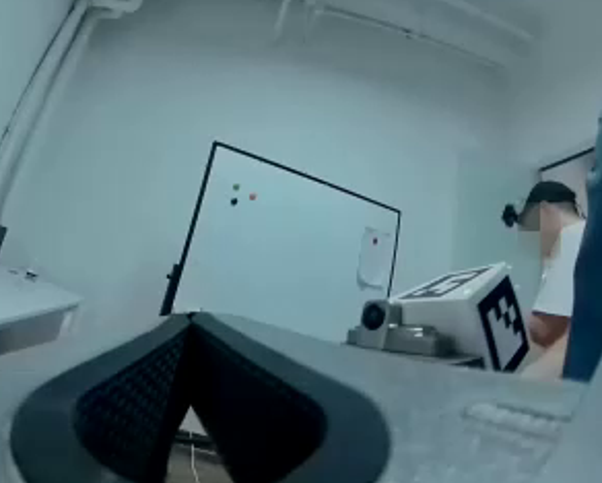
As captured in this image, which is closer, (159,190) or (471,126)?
(159,190)

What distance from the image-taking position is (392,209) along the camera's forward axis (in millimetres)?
1902

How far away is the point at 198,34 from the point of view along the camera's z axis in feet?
6.308

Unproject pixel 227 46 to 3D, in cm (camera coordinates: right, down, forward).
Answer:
(-48.1, -145.5, 199.6)

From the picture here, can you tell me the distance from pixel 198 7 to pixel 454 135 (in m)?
2.403

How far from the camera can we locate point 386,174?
234.3 centimetres

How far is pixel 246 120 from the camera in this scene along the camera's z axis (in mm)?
2002

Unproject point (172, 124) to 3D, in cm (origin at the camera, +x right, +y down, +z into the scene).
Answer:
(-82.5, -75.7, 181.9)

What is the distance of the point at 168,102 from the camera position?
71.45 inches

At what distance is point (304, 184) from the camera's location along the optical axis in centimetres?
155.5

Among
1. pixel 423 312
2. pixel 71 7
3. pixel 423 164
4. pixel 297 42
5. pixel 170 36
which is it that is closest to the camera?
pixel 423 312

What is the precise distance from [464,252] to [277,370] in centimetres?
275.4

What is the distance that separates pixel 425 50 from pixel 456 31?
0.379 meters

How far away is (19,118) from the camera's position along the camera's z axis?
1.201 metres

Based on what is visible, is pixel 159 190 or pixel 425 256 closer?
pixel 159 190

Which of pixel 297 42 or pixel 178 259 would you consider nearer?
pixel 178 259

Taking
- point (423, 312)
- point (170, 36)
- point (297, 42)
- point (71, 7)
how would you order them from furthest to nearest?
point (297, 42) → point (170, 36) → point (71, 7) → point (423, 312)

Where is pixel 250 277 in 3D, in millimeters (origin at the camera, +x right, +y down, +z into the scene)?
(-217, 164, 1405)

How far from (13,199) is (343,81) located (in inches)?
99.03

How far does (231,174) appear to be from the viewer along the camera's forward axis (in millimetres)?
1346

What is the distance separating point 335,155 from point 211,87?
100.8cm

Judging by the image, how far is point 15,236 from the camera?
56.23 inches

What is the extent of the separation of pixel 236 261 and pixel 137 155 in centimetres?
103.3
